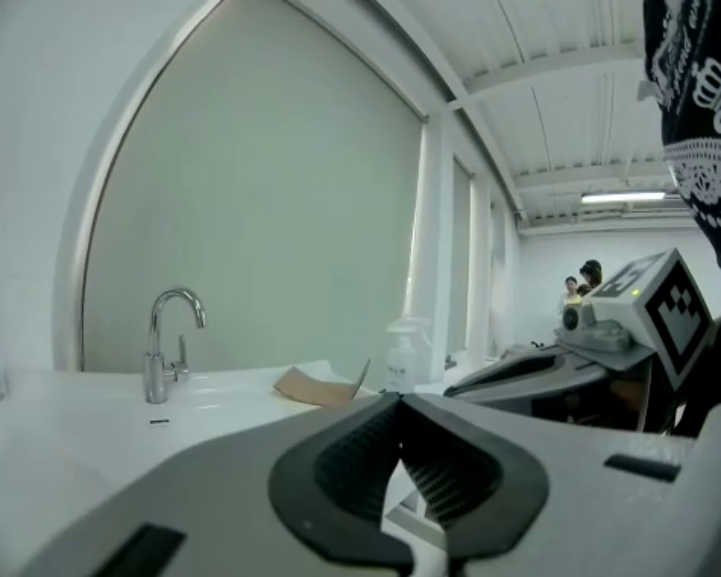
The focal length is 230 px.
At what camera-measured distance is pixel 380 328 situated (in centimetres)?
132.0

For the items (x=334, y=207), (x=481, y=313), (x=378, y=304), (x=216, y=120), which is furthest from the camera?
(x=481, y=313)

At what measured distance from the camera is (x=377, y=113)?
1.25 meters

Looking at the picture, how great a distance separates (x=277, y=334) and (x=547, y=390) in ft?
2.93

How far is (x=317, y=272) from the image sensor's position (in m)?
1.01

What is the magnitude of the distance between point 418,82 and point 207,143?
1.59m

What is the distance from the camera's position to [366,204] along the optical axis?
1217mm

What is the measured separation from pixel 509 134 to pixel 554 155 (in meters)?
0.66

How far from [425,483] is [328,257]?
3.310 ft

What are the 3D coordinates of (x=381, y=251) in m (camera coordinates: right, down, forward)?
(0.122, -0.219, 1.312)

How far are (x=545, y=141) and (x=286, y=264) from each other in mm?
2776

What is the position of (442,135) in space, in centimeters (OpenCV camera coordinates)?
(60.4, -120.2, 148.6)

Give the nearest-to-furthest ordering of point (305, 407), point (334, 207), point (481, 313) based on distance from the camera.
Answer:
point (305, 407), point (334, 207), point (481, 313)

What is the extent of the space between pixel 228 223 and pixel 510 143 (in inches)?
107.08

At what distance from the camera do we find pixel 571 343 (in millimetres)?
109

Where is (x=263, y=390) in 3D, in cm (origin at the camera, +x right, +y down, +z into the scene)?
(-26.3, 27.0, 56.7)

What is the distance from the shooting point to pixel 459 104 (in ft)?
4.95

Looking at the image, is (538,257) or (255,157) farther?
(538,257)

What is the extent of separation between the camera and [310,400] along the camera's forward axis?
1.812 feet

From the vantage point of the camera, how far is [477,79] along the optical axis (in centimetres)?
134.2

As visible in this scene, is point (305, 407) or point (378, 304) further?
point (378, 304)

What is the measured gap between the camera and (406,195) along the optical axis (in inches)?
58.52

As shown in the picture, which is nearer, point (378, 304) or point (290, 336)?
point (290, 336)
